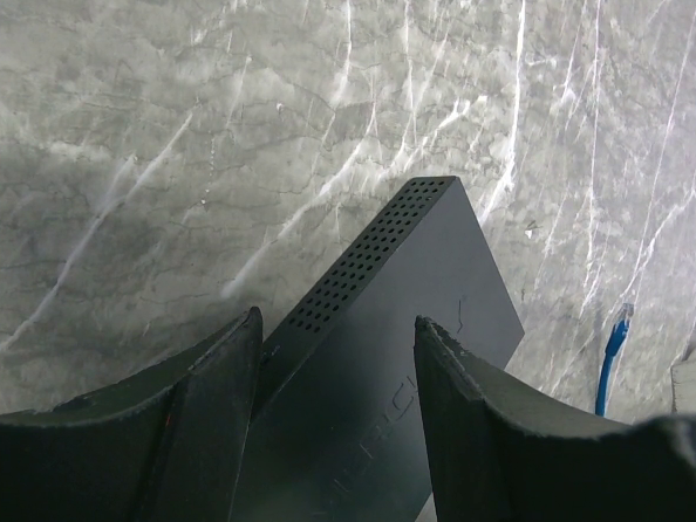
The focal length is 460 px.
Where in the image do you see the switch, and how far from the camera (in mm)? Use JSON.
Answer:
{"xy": [416, 267], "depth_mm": 177}

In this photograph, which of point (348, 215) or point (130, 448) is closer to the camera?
point (130, 448)

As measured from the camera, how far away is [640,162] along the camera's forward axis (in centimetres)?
38.6

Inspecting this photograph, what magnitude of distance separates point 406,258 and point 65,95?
0.383 feet

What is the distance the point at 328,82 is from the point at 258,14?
33 mm

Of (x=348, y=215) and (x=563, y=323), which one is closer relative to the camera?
(x=348, y=215)

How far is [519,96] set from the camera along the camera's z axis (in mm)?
255

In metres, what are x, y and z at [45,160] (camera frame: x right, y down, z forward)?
(-0.077, -0.025, 0.117)

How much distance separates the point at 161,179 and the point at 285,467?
0.095 meters

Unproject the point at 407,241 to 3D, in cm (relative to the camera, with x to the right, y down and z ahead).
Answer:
(2.2, -0.7, 17.3)

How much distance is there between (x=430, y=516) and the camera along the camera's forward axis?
0.234 meters

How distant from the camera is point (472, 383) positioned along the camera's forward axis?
0.089 meters

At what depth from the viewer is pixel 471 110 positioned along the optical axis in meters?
0.228

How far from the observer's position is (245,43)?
14.9 centimetres

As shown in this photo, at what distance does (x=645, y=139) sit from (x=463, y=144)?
262 mm

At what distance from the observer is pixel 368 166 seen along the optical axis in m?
0.187

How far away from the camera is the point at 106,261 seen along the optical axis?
0.128 meters

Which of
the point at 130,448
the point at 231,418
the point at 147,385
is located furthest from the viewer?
the point at 231,418
